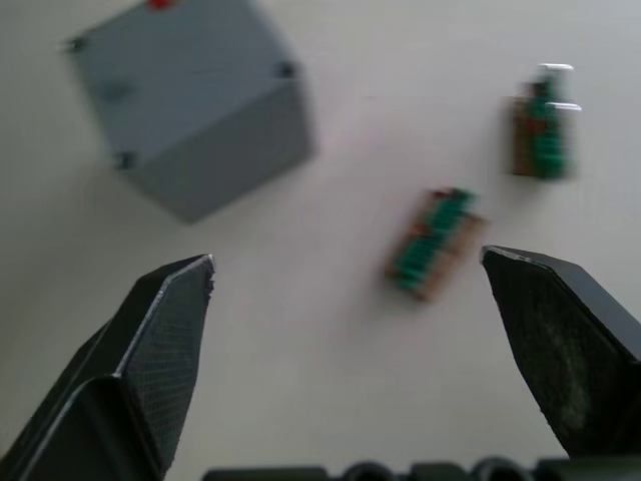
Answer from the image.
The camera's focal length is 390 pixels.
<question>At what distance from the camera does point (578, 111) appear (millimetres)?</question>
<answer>173</answer>
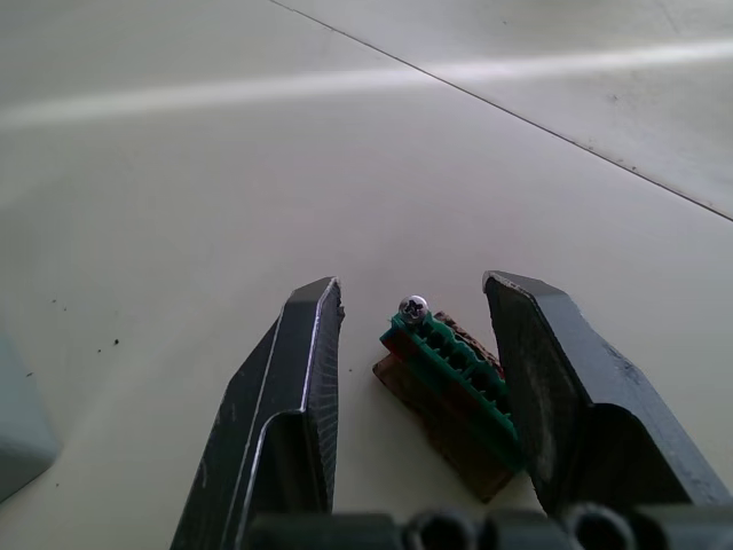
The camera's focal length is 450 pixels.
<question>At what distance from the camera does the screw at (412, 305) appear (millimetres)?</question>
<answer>110</answer>
